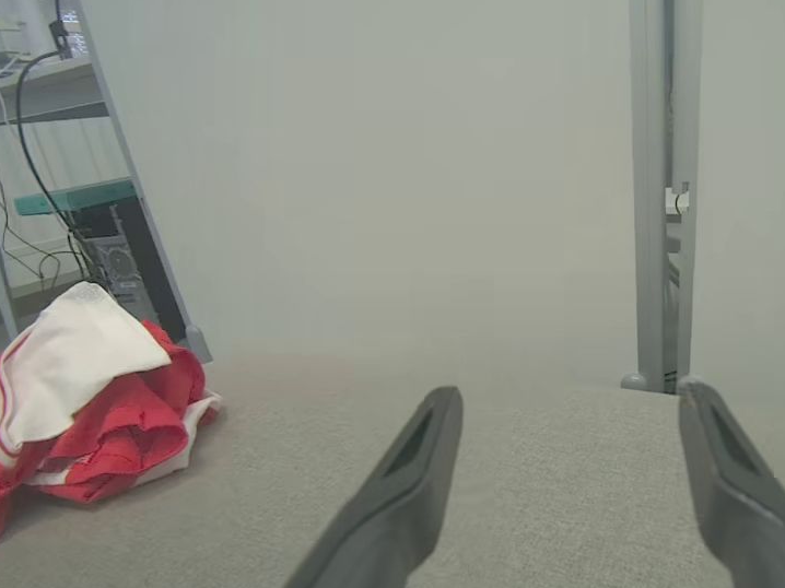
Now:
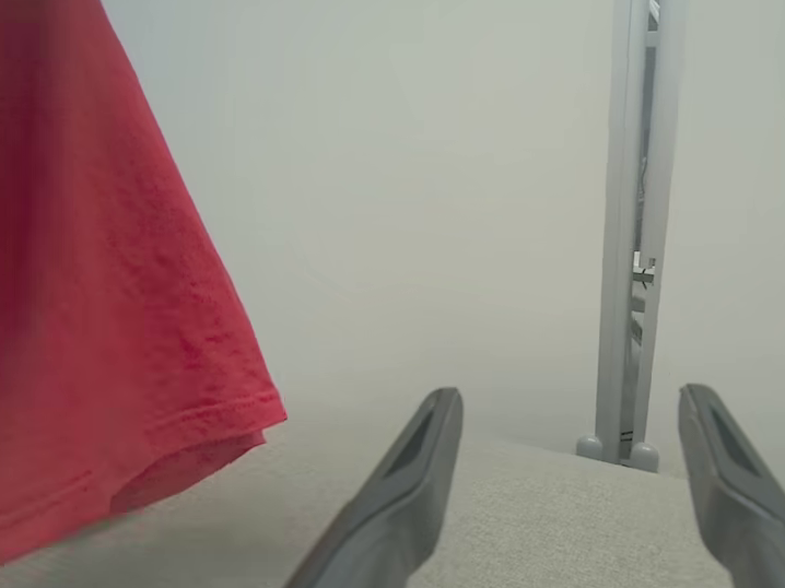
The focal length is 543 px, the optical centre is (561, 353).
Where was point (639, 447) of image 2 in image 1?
[684, 381]
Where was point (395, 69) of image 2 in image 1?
[403, 17]
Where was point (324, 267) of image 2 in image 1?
[353, 232]
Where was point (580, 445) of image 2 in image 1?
[624, 382]
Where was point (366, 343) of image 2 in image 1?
[402, 305]
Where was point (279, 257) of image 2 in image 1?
[308, 227]
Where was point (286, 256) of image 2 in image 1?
[316, 225]
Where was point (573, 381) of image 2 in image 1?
[611, 326]
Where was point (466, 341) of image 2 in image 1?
[500, 294]
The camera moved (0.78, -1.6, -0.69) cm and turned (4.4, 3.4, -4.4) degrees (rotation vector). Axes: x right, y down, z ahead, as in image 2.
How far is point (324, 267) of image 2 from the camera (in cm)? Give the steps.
In image 1: (353, 232)
Lens distortion: small
Without the rotation = (353, 232) rotated by (-4.4, -3.4, 4.4) degrees = (327, 256)
Shift in y = 256 - 267 = -11 px
Pixels from centre = 256 - 353 = -97 px
Depth = (focal length * move down - pixels from centre * move ahead) / shift = (543 * (-1.6) - (-97) * (-0.69)) / (-11) = (-868.8 - 66.93) / (-11) = -935.73 / (-11) = 85.1 cm
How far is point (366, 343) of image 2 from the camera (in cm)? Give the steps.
In image 1: (402, 305)
Lens distortion: small
Without the rotation = (402, 305) rotated by (-4.4, -3.4, 4.4) degrees = (370, 333)
Shift in y = 333 - 343 = -10 px
Pixels from centre = 333 - 353 = -20 px
Depth = (focal length * move down - pixels from centre * move ahead) / shift = (543 * (-1.6) - (-20) * (-0.69)) / (-10) = (-868.8 - 13.8) / (-10) = -882.6 / (-10) = 88.3 cm
